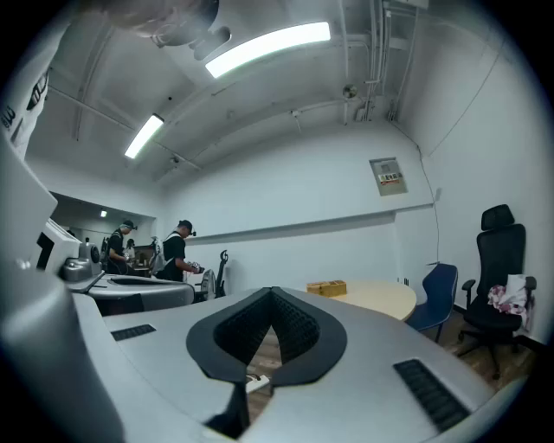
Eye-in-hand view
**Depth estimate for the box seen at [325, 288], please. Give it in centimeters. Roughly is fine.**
Estimated at 87 cm.

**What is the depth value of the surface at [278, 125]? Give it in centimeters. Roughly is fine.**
About 187 cm.

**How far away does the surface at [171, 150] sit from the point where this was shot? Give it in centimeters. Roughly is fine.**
Around 205 cm.

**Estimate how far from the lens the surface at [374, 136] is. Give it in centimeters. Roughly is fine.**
It's 150 cm away.

